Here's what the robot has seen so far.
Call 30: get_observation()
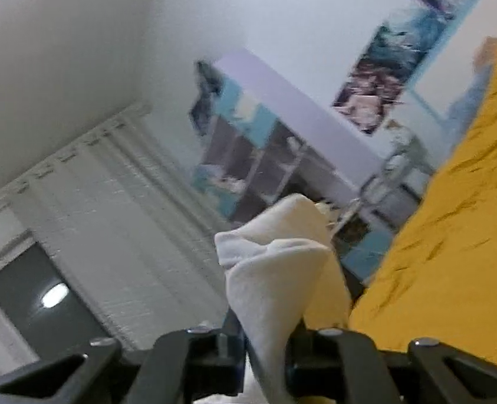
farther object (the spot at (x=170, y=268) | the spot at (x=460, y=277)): The spot at (x=170, y=268).
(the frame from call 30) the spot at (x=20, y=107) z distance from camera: 2.6 m.
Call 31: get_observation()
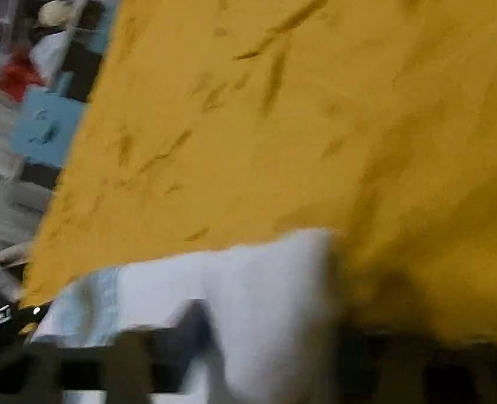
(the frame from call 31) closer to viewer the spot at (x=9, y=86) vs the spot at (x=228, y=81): The spot at (x=228, y=81).
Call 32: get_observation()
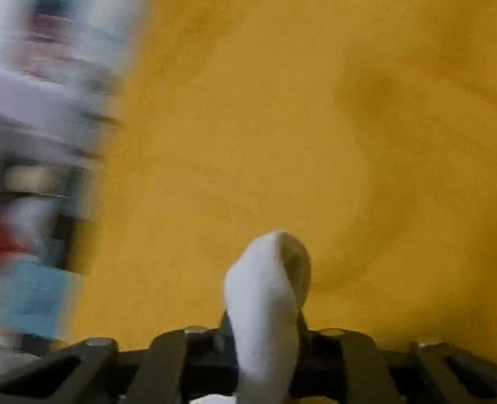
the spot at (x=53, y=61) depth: 2.0 m.
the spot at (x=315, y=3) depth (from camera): 0.4 m.
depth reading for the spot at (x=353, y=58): 0.3 m.
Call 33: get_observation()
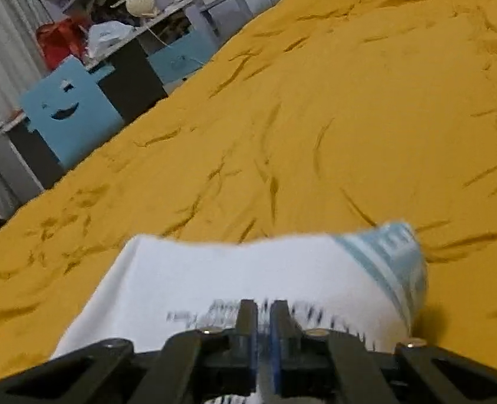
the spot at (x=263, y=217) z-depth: 0.4 m.
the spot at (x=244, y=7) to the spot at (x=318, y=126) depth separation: 1.3 m.
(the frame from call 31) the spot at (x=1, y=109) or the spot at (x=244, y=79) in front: The spot at (x=244, y=79).
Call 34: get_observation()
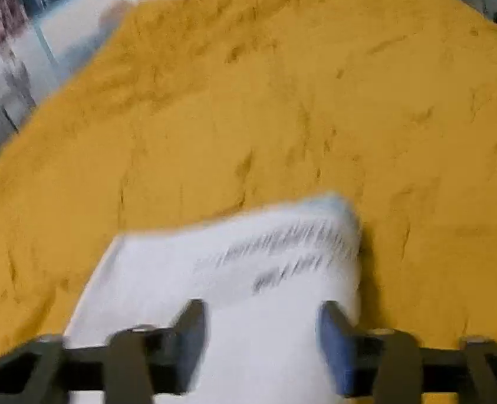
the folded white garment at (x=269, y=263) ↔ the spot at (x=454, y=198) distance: 0.2 m.
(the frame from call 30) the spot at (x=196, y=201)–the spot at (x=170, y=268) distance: 0.6 m.
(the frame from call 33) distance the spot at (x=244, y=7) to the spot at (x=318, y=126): 1.5 m.
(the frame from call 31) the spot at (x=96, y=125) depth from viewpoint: 0.9 m.
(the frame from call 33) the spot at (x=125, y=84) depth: 2.2 m.
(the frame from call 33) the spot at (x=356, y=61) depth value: 0.7 m.
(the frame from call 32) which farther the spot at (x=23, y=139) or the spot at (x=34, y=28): The spot at (x=23, y=139).
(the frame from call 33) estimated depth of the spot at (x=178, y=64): 2.1 m.
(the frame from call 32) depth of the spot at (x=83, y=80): 2.0 m.
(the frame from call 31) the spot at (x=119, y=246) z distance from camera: 0.4 m.
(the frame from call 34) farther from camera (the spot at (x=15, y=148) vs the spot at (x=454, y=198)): The spot at (x=15, y=148).
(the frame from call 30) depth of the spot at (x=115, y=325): 2.8 m.
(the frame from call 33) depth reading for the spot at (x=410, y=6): 0.8 m.
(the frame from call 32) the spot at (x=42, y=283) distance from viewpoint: 2.0 m.
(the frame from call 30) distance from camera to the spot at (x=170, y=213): 3.3 m.
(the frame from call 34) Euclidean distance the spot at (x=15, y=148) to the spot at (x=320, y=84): 1.1 m.
